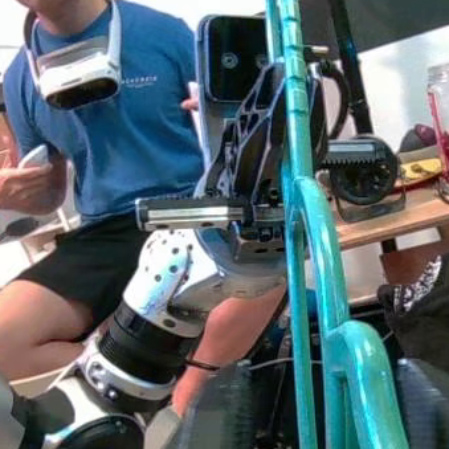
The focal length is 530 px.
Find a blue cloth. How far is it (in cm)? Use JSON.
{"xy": [131, 147], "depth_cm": 98.5}
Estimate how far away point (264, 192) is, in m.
0.210
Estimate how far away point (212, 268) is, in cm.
30.7
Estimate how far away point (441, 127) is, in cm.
111.1
